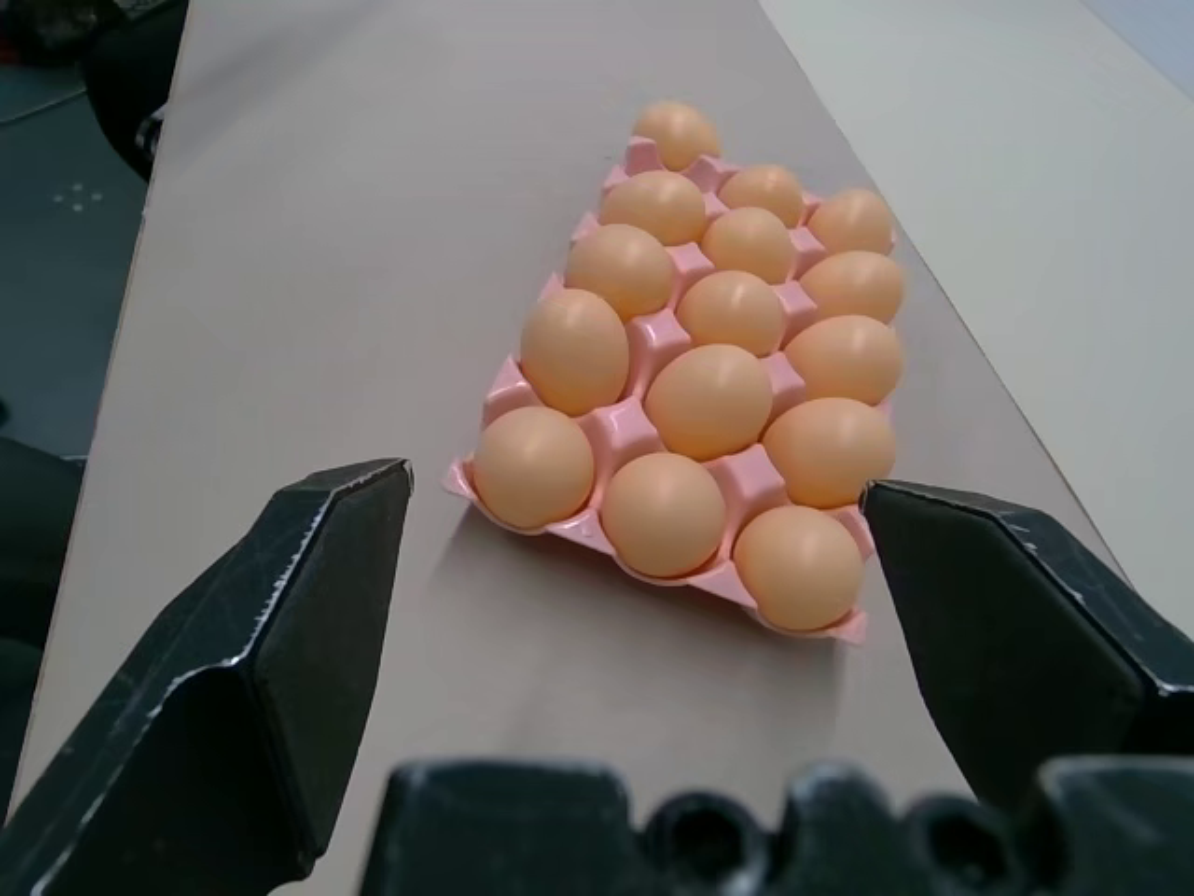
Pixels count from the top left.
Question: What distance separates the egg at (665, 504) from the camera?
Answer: 21.7 cm

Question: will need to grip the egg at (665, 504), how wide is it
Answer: 3.6 cm

